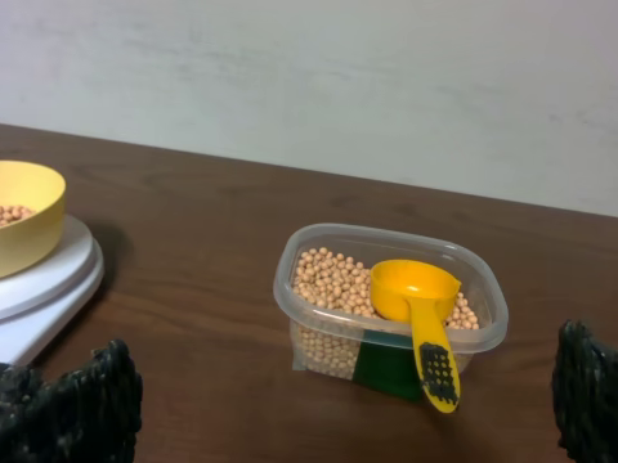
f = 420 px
From the look of it, pixel (483,37) is 52 cm from the camera.
The photo places pixel (40,82) at a depth of 60 cm.
Measured in 3D, the distance from pixel (484,305) to pixel (77,329) is 30 cm.
